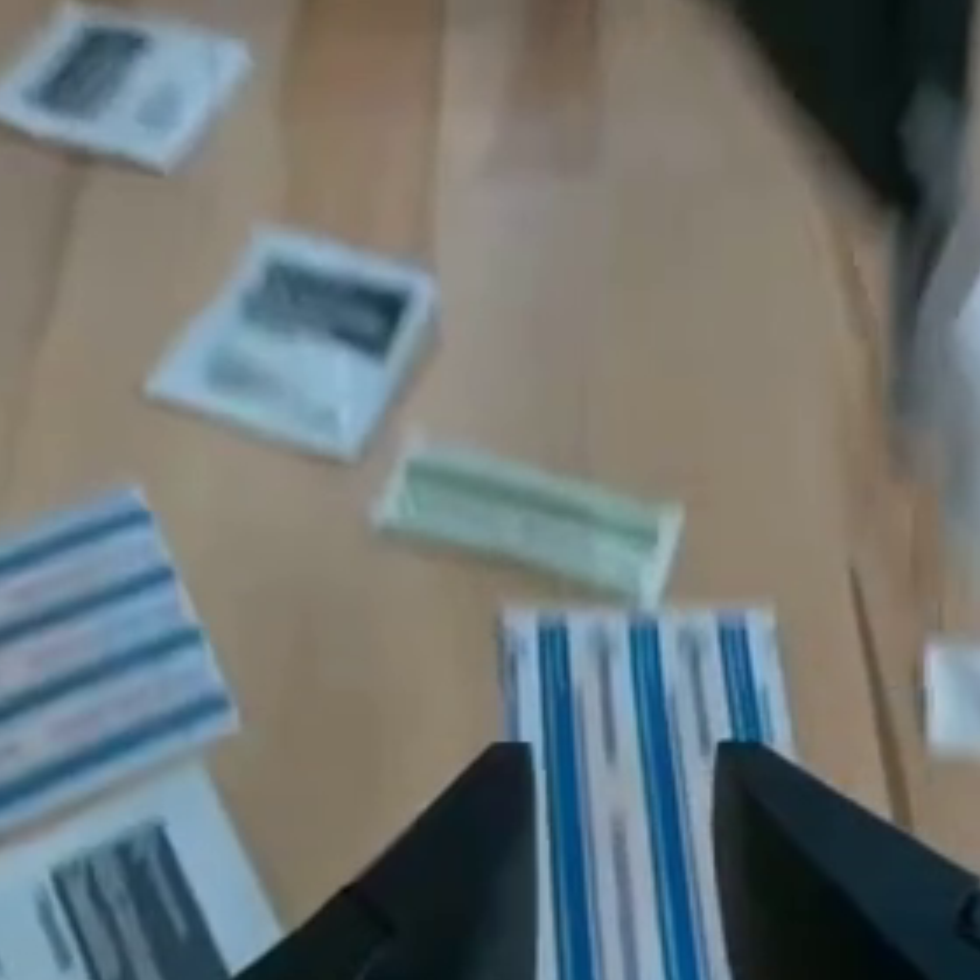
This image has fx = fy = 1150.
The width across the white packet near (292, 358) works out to 4.9 cm.
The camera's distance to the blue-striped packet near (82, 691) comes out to 21.2 cm.
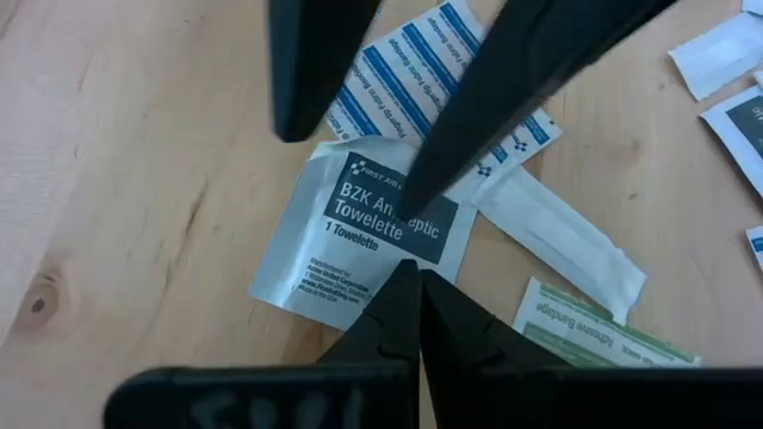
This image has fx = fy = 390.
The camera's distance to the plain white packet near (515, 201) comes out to 10.0 cm.
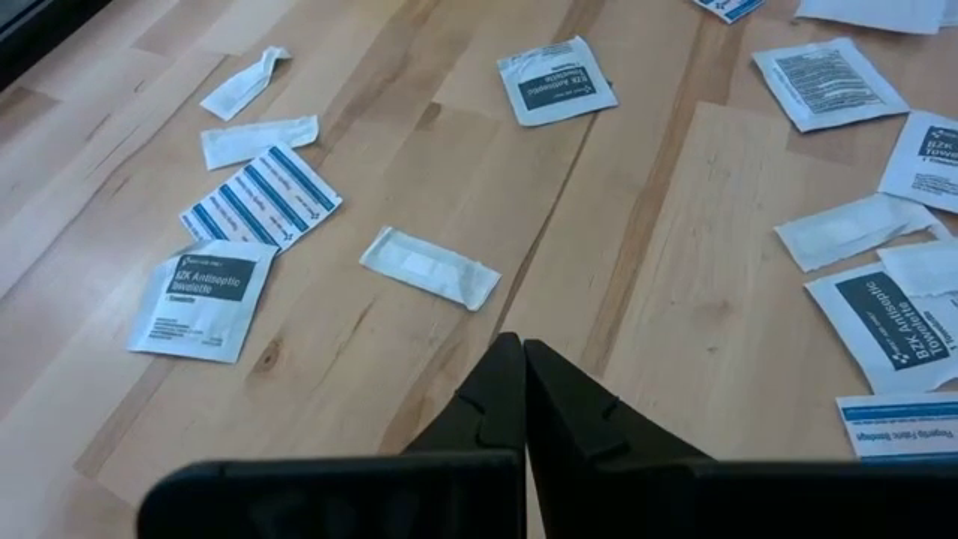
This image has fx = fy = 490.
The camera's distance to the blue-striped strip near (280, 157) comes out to 24.9 cm.
